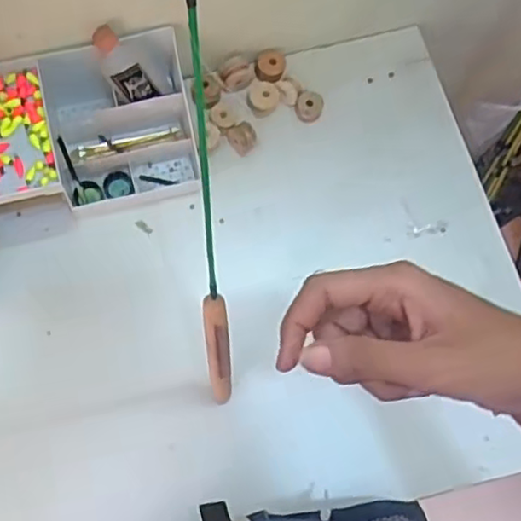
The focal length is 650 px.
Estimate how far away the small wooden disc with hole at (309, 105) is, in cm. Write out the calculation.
Edges: (309, 90), (309, 123)
Physical size ≈ 3.6 cm
Size in pixels = 123 - 90 = 33 px
Depth = focal length × physical size / size in pixels = 650 × 3.6 / 33 = 70.9 cm
